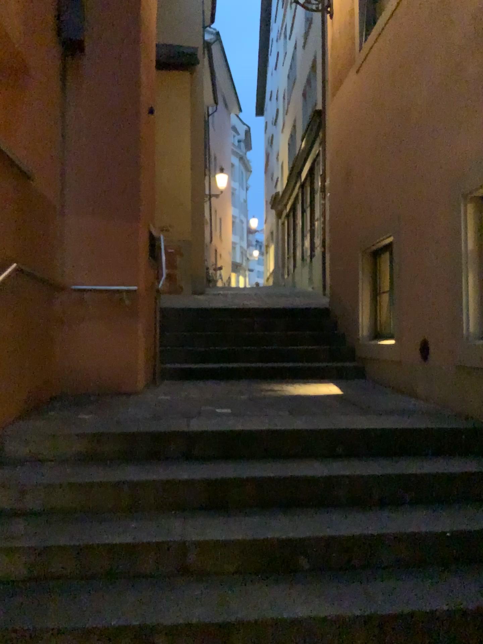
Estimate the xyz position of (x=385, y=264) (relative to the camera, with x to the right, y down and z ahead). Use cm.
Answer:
(126, -44, 470)

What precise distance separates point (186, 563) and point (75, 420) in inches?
44.2

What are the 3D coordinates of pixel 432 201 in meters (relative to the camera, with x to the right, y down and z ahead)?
(1.34, -0.79, 3.75)

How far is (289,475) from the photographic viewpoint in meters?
2.64

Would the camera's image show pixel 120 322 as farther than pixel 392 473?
Yes

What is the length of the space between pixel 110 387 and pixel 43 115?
2071mm

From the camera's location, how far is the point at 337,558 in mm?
2275

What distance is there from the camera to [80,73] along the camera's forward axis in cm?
430

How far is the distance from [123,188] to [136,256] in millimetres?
551

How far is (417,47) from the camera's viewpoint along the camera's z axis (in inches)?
158

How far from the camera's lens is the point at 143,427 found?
292 cm

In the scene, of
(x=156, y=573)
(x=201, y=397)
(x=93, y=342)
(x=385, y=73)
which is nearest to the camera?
(x=156, y=573)

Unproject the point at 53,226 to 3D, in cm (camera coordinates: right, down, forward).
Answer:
(-144, -68, 412)

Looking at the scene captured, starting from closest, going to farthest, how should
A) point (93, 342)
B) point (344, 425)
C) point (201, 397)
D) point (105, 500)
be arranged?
point (105, 500) < point (344, 425) < point (201, 397) < point (93, 342)

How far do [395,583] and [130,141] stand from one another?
364 centimetres

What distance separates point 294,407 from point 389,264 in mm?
1735

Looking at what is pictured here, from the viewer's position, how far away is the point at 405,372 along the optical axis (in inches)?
169

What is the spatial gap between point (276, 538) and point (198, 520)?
35cm

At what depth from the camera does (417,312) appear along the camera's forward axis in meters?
4.02

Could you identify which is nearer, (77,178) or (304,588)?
(304,588)

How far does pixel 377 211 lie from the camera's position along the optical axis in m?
4.87

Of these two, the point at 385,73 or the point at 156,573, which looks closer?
the point at 156,573

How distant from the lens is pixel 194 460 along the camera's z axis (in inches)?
111
